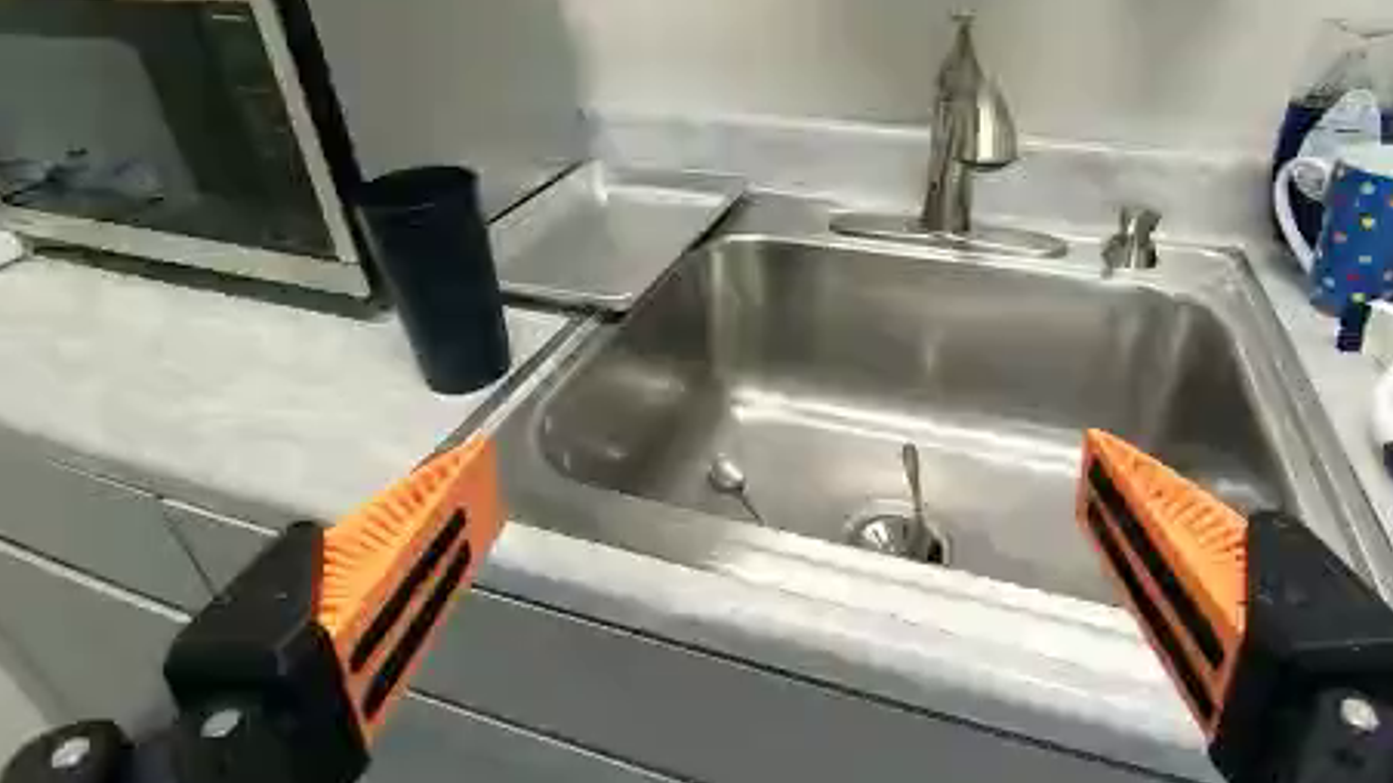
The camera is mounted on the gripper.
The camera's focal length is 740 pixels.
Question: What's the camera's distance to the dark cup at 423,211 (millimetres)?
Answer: 514 millimetres

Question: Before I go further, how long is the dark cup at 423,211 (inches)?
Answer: 6.9 inches

